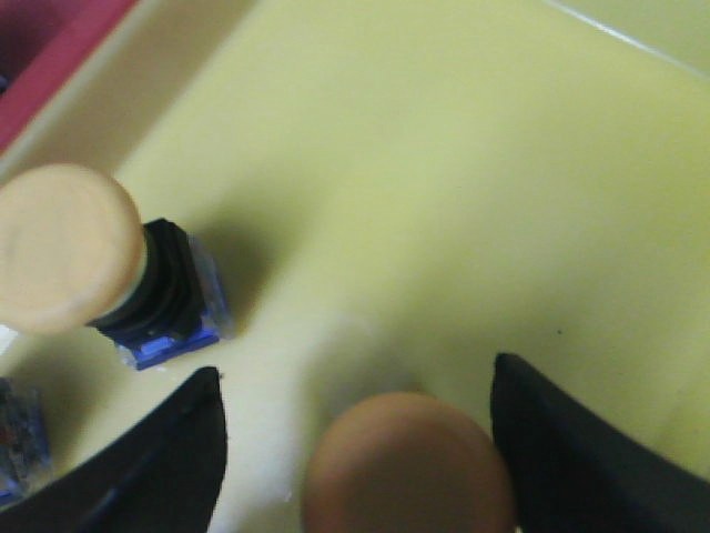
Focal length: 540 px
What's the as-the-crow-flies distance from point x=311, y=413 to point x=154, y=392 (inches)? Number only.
2.1
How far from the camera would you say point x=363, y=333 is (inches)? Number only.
7.1
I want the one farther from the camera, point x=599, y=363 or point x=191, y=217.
point x=191, y=217
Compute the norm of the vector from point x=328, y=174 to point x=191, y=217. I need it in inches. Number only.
2.1
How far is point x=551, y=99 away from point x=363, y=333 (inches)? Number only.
4.3
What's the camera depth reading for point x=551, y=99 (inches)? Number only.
7.9
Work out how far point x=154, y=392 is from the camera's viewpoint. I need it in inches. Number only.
7.2
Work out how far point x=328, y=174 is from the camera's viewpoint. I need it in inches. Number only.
7.8
